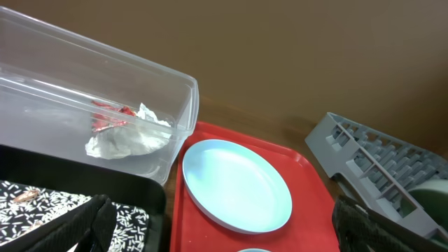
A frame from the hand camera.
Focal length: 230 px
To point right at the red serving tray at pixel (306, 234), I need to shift 12.5 centimeters right and 22.5 centimeters down.
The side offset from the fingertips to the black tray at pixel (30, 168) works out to 20.2 centimeters left.
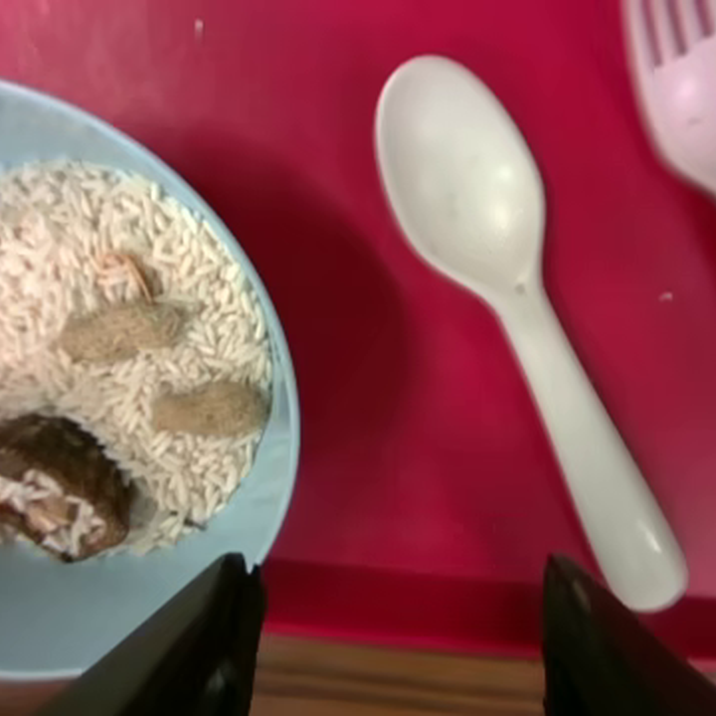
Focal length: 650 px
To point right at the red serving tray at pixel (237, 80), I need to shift 3.6 centimeters left and 6.5 centimeters up.
